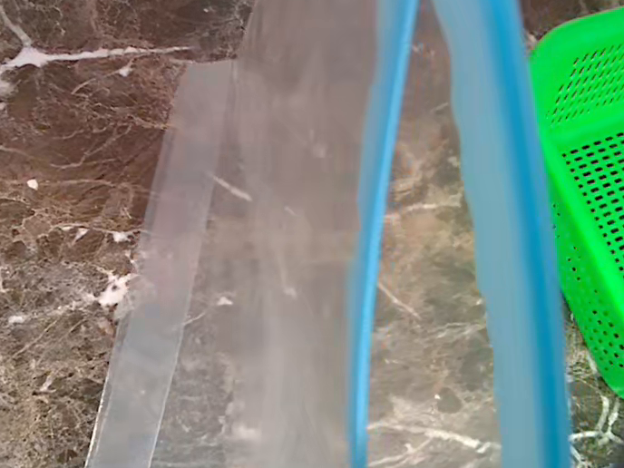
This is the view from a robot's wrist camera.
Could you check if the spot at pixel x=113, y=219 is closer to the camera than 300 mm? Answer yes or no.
no
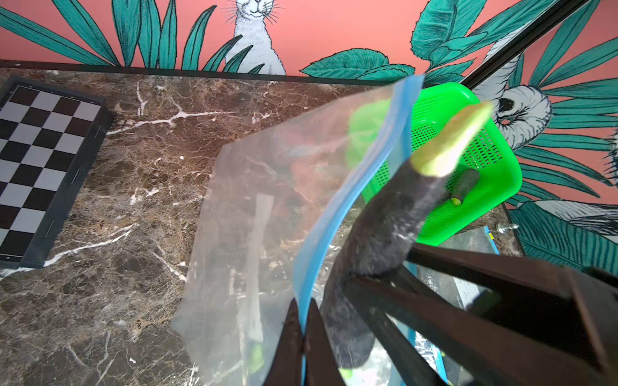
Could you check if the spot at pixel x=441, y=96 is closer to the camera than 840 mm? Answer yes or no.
yes
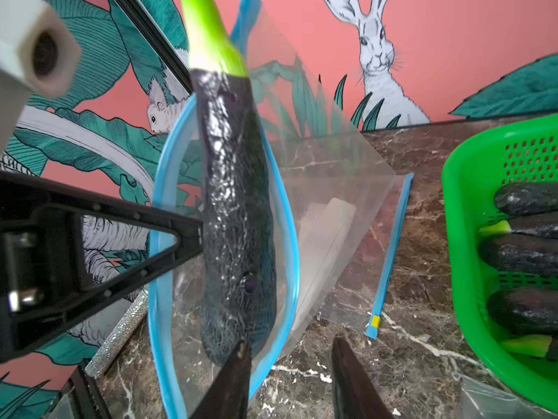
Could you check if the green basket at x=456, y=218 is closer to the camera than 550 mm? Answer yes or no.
yes
